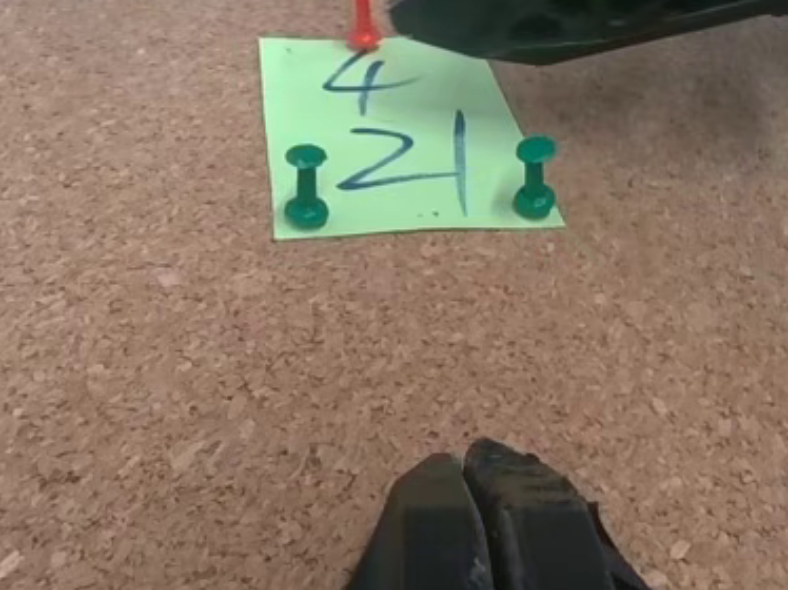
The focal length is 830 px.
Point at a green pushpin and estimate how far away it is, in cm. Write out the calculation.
Pixel: (534, 201)
Edges: (535, 135), (535, 218)
Span in pixels = 218 − 135 = 83 px
True span ≈ 1.4 cm
Depth = focal length × true span / span in pixels = 830 × 1.4 / 83 = 14.0 cm
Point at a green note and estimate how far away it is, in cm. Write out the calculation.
Pixel: (411, 123)
Edges: (268, 139), (517, 127)
Span in pixels = √((517 − 268)² + (139 − 127)²) = 249 px
True span ≈ 5.0 cm
Depth = focal length × true span / span in pixels = 830 × 5.0 / 249 = 16.7 cm
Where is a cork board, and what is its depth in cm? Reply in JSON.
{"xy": [70, 435], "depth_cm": 10.9}
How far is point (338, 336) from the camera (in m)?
0.12
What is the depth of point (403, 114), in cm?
16.9
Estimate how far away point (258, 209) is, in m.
0.14
